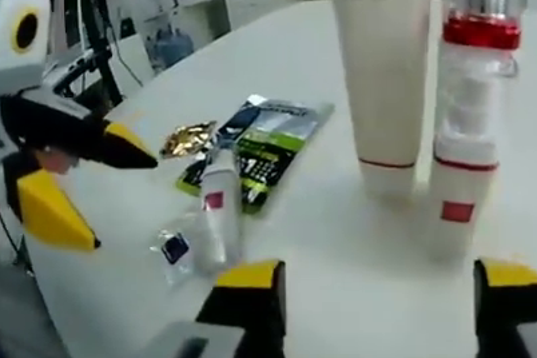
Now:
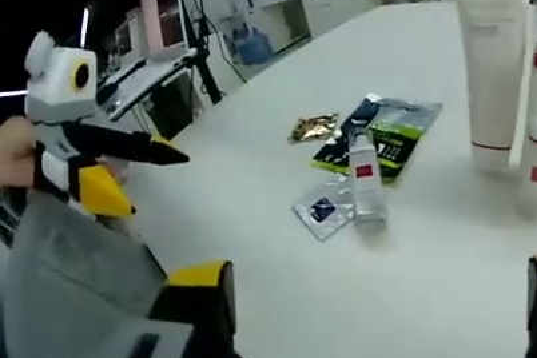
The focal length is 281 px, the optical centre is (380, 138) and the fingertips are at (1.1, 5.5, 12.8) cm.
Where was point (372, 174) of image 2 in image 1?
[223, 205]
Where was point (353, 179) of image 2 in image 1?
[202, 212]
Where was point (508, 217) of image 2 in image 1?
[414, 260]
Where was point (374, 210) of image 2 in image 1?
[226, 256]
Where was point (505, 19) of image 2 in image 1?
out of view
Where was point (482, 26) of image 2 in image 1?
out of view
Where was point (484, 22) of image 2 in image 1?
out of view
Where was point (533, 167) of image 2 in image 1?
[445, 202]
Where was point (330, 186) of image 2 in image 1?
[188, 218]
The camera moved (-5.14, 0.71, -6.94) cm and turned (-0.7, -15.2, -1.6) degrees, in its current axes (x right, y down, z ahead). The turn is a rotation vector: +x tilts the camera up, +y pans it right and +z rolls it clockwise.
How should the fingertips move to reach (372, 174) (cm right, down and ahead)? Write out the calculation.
Same point in image 1: (223, 205)
Lens distortion: too large to triangulate
Estimated depth ≈ 25.0 cm
Right of the camera = (x - centre x) * depth / focal length = (372 - 380) * 25.0 / 281 = -0.7 cm
Down from the camera = (y - centre y) * depth / focal length = (174 - 138) * 25.0 / 281 = 3.2 cm
Offset = (right, down, depth) - fingertips = (-0.7, 3.2, 25.0) - (1.1, 5.5, 12.8) = (-1.8, -2.3, 12.2) cm
Between the fingers? no
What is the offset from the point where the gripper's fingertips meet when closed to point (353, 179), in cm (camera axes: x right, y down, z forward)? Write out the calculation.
Same point in image 1: (202, 212)
Lens distortion: too large to triangulate
Estimated depth ≈ 25.0 cm
Right of the camera = (x - centre x) * depth / focal length = (353 - 380) * 25.0 / 281 = -2.4 cm
Down from the camera = (y - centre y) * depth / focal length = (179 - 138) * 25.0 / 281 = 3.6 cm
Offset = (right, down, depth) - fingertips = (-2.4, 3.6, 25.0) - (1.1, 5.5, 12.8) = (-3.5, -1.9, 12.2) cm
Between the fingers? no
